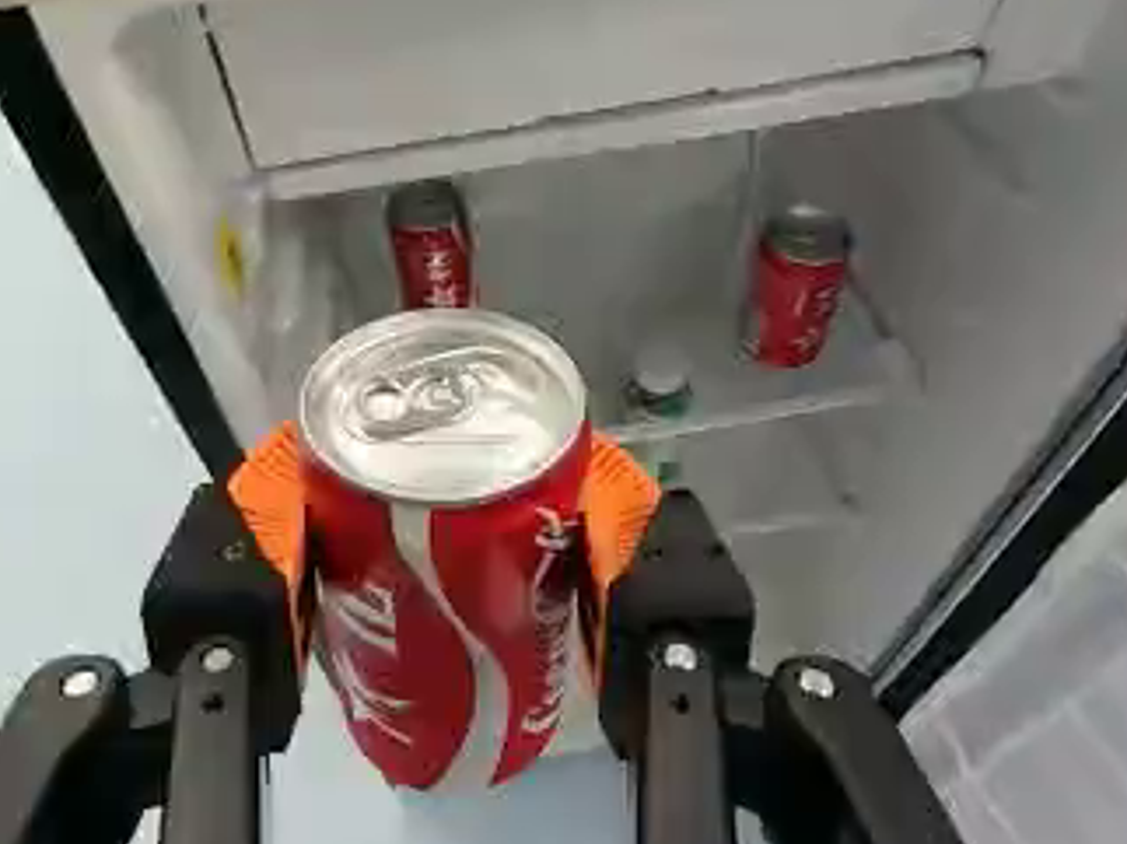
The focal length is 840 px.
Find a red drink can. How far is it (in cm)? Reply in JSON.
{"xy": [442, 418], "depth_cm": 18.2}
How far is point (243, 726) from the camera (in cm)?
11.6
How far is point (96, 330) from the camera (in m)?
1.255
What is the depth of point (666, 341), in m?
0.649
